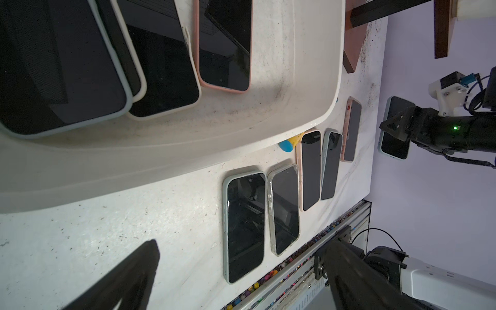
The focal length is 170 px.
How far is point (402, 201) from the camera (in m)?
0.612
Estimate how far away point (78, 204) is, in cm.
14.7
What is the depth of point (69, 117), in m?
0.118
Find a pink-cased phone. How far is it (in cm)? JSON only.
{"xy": [204, 83], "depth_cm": 19.2}
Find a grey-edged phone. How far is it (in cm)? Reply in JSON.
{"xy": [333, 139], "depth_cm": 40.5}
